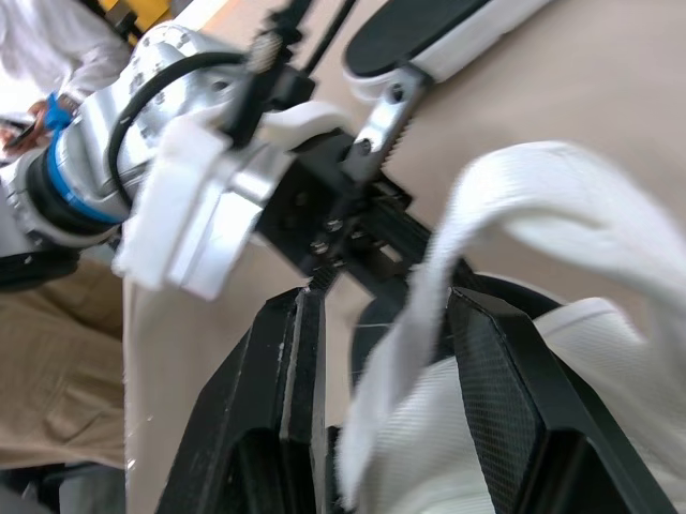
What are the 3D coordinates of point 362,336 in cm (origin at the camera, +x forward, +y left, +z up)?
(17.6, -0.7, -3.3)

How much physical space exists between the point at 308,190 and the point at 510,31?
185 millimetres

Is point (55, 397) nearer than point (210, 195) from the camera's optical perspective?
No

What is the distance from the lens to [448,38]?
226mm

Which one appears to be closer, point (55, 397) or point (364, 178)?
point (364, 178)

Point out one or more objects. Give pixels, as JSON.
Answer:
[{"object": "loose white strap", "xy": [472, 213]}]

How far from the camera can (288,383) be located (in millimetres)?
63

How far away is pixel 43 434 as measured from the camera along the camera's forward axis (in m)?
0.577

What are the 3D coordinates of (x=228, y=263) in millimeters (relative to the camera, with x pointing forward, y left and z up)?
(104, 29, -1)

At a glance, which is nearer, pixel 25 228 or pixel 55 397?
pixel 25 228

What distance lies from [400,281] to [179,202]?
0.083m

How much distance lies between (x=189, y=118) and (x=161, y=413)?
203 mm

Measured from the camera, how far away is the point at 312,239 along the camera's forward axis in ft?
0.470

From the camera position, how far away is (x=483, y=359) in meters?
0.076

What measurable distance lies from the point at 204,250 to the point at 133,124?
4.02 inches

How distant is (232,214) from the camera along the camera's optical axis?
0.100m

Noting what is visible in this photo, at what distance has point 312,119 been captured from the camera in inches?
5.92

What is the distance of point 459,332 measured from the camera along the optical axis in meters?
0.088
